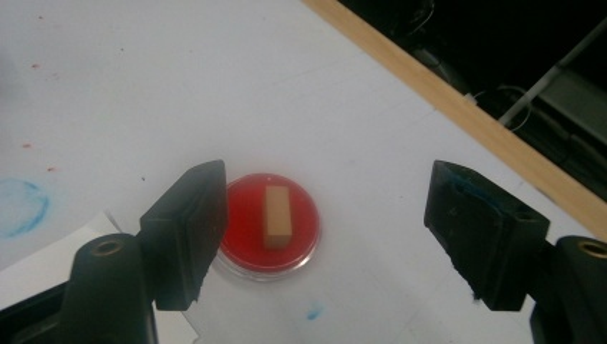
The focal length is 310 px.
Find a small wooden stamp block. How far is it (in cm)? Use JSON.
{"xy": [277, 215], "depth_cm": 19.6}
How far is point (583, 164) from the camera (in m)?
1.389
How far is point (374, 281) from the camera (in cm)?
22.3
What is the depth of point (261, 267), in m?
0.197
